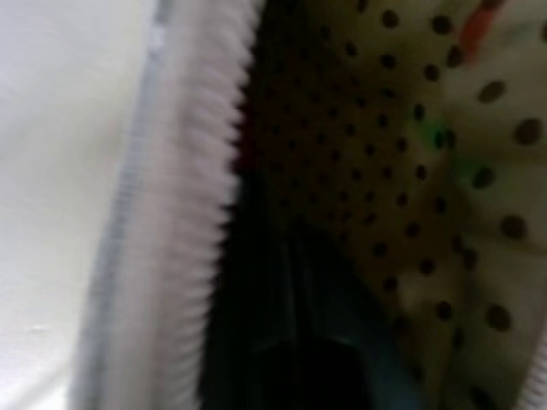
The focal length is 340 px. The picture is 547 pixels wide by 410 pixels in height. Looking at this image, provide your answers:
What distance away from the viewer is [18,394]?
0.392 feet

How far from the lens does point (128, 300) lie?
4.8 centimetres

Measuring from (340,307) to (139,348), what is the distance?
0.109ft

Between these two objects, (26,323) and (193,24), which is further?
(26,323)

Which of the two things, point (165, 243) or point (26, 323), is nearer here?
point (165, 243)

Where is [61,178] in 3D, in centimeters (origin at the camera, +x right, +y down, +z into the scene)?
(-7.6, -1.0, 12.2)

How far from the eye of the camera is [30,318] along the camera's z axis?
12.0 centimetres

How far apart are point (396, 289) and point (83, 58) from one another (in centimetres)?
13.0

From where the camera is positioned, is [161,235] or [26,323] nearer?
[161,235]

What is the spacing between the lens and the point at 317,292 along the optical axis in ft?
0.200

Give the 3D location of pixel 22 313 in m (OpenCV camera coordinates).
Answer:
(-0.089, 0.039, 0.120)

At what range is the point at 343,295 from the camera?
0.200 ft

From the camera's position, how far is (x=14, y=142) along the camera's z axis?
118 millimetres

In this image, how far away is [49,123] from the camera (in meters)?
0.121

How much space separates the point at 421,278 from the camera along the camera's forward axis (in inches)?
2.86

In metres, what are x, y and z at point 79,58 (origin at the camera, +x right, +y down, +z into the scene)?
(-0.070, -0.054, 0.122)

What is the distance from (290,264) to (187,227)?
22mm

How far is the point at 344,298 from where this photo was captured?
0.199 ft

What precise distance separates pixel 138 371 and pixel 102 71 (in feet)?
0.378

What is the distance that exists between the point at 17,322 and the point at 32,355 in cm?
1.3

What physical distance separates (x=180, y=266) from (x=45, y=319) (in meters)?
0.102
